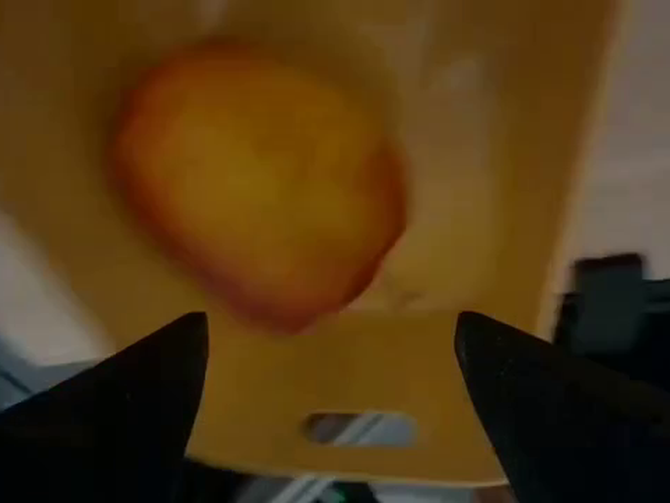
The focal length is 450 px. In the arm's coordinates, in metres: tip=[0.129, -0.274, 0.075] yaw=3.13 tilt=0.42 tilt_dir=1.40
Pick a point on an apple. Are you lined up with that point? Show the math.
Apple: at (260, 196)
Spot straight below the gripper: (339, 205)
Gap right in the picture ≈ -0.025 m
Gap up in the picture ≈ 0.006 m
Picture right, in the arm's axes = (cos(yaw), sin(yaw)) = (cos(3.13), sin(3.13)) = (-1.000, 0.012)
Picture up, in the arm's axes = (-sin(yaw), cos(yaw)) = (-0.012, -1.000)
Move = gap right × picture right + gap up × picture up = -0.025 × (-1.000, 0.012) + 0.006 × (-0.012, -1.000) = (0.025, -0.006) m
Target = tip + move = (0.129, -0.274) + (0.025, -0.006) = (0.154, -0.280) m
Length of the move = √(0.025² + (-0.006)²) = 0.026 m
Lined up (within 0.02 m)? 0.026 ≥ 0.02, so no
